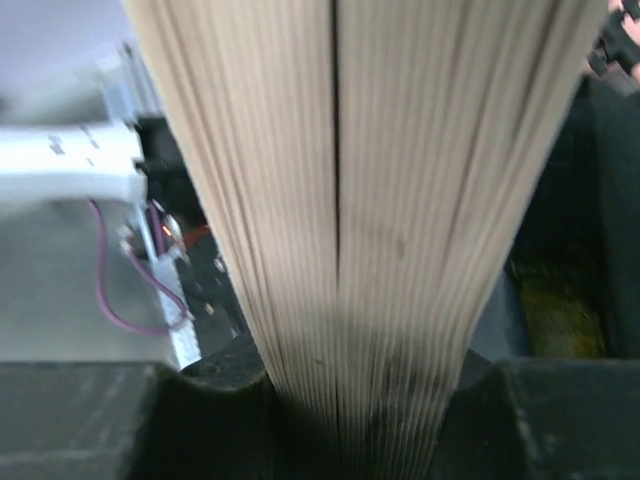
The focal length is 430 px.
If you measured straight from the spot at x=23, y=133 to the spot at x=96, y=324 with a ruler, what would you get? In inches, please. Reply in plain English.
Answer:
Around 9.6 inches, point to point.
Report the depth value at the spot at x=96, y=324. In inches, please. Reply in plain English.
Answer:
The depth is 21.5 inches.
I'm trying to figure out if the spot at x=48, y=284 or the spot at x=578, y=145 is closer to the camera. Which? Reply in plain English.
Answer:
It's the spot at x=578, y=145.
